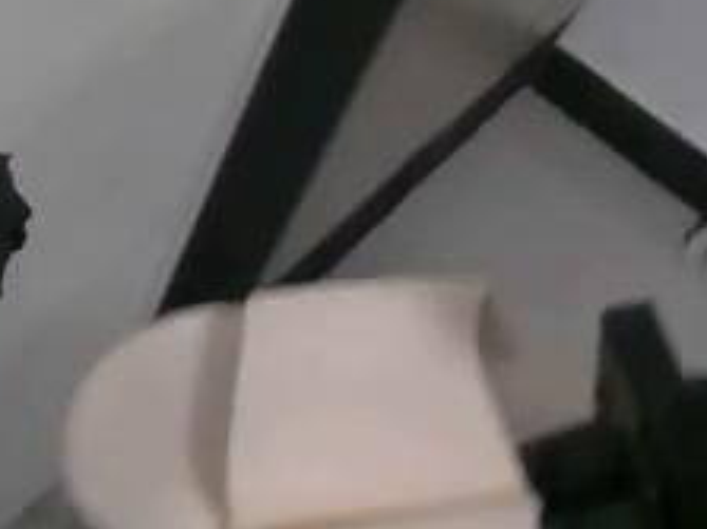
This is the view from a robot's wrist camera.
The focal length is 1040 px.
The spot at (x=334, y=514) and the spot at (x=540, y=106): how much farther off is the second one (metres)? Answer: around 1.17 m
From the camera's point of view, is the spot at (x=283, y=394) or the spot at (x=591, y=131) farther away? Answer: the spot at (x=591, y=131)
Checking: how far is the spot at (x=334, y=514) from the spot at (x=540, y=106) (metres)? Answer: around 1.24 m
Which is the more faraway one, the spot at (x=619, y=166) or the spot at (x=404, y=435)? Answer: the spot at (x=619, y=166)
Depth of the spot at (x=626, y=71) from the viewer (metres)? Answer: around 1.40 m
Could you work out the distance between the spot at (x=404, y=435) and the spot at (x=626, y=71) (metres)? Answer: around 1.19 m
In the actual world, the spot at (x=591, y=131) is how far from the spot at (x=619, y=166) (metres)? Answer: around 0.07 m
